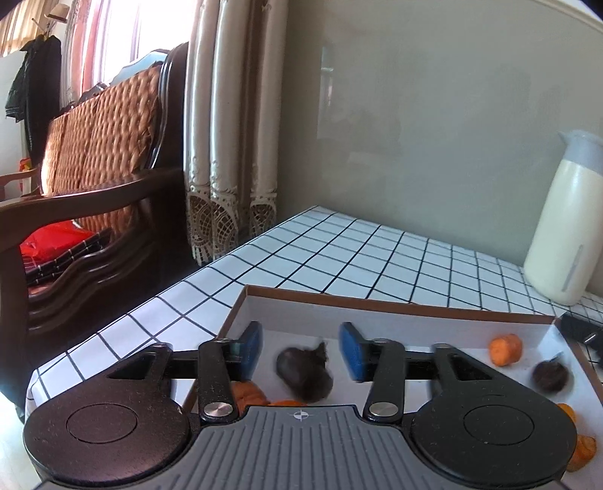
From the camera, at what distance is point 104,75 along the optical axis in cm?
103.6

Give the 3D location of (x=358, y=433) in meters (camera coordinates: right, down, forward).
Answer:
(0.013, 0.038, 0.052)

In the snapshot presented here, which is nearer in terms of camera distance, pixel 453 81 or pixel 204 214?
pixel 453 81

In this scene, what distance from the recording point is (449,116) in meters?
0.399

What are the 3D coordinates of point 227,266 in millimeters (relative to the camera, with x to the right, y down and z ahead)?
(-92, 9, 345)

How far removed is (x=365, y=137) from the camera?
49.3cm

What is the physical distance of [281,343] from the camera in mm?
231

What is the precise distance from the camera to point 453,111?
1.283 ft

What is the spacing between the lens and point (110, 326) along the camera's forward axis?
224 millimetres

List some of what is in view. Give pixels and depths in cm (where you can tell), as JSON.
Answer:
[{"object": "tray", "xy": [449, 328], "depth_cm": 22.5}, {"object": "dark round fruit", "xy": [303, 372]}, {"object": "dark wooden sofa", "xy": [94, 169], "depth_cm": 69.1}]

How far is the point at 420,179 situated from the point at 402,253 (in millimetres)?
163

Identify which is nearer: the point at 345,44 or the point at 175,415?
the point at 175,415

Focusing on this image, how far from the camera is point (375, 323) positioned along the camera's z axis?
231mm

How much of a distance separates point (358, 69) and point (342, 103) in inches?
3.18

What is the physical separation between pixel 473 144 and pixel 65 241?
3.134 feet

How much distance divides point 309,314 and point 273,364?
0.052m

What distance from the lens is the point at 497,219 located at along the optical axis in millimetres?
421

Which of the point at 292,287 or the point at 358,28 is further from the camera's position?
the point at 358,28
